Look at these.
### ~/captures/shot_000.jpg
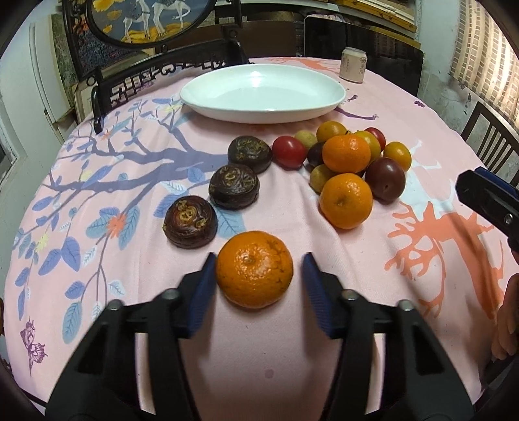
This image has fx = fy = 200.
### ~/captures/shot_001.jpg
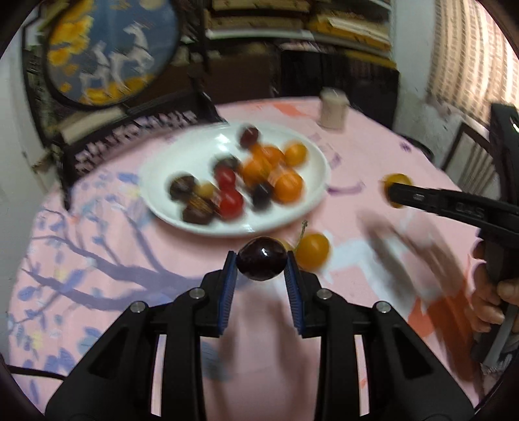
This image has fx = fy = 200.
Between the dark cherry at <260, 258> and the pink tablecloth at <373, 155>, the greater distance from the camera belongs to the pink tablecloth.
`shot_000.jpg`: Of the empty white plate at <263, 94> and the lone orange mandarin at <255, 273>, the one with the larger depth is the empty white plate.
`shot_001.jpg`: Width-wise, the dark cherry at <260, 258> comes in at 29mm.
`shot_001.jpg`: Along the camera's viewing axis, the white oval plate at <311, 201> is 200mm out.
